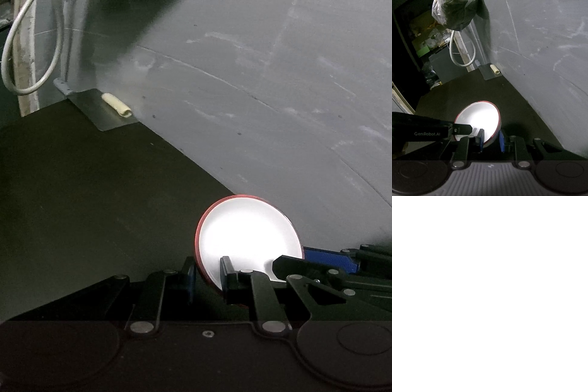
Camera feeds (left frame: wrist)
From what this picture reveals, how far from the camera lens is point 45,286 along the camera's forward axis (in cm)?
18.6

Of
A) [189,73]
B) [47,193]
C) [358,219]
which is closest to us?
[358,219]

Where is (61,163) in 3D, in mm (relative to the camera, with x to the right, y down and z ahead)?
(-207, -52, 297)

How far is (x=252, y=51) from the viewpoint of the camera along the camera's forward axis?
0.217 metres

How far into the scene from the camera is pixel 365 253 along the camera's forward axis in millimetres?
140

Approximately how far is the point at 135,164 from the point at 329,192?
275 millimetres

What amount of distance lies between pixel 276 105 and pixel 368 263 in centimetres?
19.5

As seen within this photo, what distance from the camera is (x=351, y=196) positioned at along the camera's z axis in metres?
0.224

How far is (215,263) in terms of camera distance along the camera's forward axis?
157 millimetres

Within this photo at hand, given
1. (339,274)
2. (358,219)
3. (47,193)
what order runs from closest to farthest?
(339,274) < (358,219) < (47,193)

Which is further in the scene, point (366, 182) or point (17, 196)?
point (17, 196)

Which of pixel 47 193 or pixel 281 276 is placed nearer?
pixel 281 276

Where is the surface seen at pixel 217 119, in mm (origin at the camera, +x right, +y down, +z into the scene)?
(28, -107, 301)

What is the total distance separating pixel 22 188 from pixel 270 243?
1.066ft

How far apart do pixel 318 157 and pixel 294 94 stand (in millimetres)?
79

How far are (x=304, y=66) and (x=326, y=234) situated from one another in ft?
0.722

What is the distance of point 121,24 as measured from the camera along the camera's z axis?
31.0 cm

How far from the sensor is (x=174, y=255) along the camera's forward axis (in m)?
0.252

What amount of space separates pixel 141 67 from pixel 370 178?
1.262ft

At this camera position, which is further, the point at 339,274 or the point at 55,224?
the point at 55,224

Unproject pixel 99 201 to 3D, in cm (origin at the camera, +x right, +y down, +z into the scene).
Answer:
(-12.5, 0.7, 27.3)

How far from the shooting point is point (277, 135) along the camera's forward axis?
256 millimetres

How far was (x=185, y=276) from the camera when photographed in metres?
0.108
